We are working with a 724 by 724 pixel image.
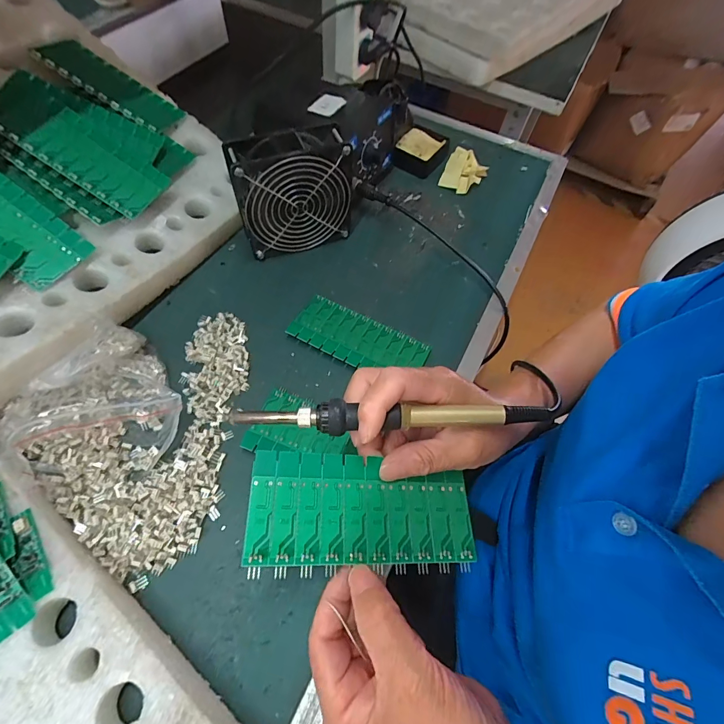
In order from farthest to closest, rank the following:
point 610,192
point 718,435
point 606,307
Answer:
1. point 610,192
2. point 606,307
3. point 718,435

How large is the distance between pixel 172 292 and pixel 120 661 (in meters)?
0.320

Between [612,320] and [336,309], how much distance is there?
0.866ft

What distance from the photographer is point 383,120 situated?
0.446m

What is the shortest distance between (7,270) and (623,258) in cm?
211.1

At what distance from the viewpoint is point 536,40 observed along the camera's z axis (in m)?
0.650

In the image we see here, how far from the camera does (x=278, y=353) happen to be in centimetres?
38.2

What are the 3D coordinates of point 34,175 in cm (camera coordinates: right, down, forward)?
(-30.7, -17.5, 35.0)

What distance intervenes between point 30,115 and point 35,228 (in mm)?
120

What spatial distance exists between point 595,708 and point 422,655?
0.094 metres

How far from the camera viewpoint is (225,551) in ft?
0.968

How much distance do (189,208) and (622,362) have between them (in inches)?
17.67

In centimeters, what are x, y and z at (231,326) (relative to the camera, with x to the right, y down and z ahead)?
(-13.6, -3.7, 38.8)

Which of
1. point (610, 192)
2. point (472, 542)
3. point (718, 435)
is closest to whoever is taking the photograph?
point (718, 435)

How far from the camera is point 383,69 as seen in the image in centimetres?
69.1

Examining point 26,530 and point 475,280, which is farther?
point 475,280

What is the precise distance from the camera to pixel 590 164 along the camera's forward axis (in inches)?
65.01

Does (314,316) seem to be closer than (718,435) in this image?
No

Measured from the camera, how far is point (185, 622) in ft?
0.887

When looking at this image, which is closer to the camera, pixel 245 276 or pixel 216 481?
pixel 216 481

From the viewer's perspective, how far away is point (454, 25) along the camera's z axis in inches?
24.50

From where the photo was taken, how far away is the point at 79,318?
31.9 centimetres

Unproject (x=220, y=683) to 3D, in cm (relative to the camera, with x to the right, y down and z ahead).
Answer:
(-9.7, 22.0, 25.6)
